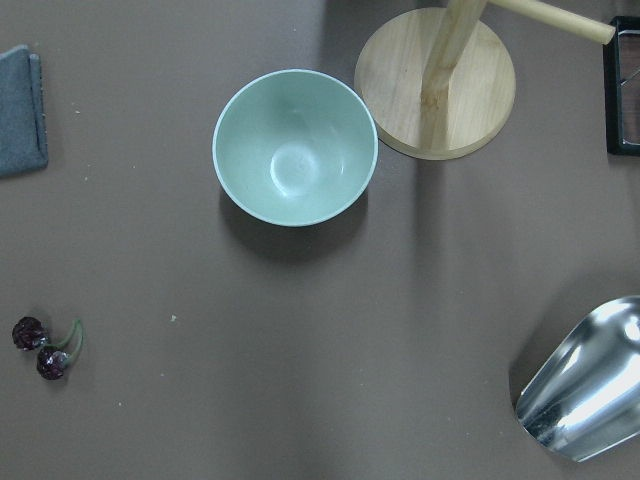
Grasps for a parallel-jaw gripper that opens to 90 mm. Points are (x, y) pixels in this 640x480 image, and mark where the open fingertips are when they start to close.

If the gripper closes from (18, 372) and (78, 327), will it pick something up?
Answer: Yes

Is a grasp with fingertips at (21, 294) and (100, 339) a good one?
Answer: No

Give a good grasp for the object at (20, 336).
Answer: [[24, 369], [68, 326]]

